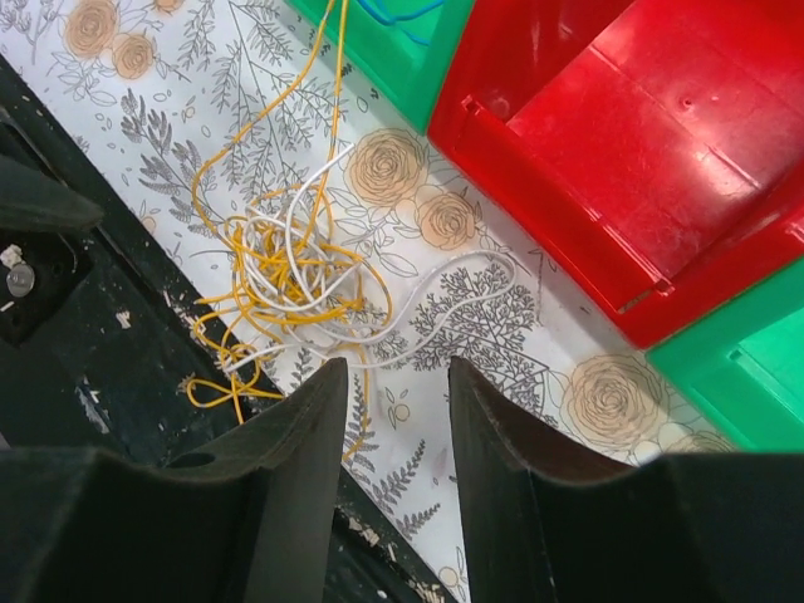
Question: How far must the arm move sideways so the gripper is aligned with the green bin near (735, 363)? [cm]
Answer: 10.5 cm right.

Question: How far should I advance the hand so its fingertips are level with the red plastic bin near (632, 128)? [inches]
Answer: Around 4.4 in.

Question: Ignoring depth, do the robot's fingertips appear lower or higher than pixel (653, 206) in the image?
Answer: Lower.

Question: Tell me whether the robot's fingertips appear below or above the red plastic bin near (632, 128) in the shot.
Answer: Below.

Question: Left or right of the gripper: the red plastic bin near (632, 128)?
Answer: Right.

